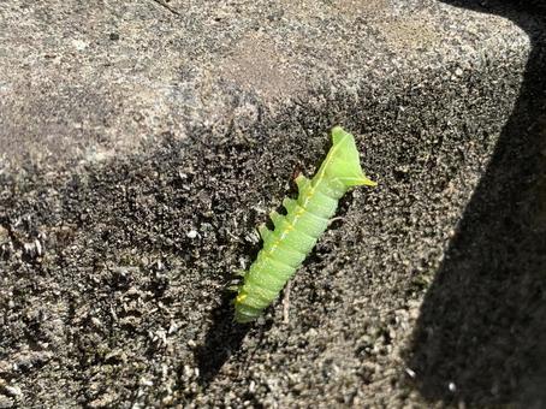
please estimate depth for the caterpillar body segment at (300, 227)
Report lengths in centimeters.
approx. 26.5 centimeters
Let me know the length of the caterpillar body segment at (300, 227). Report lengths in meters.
approx. 0.052 meters
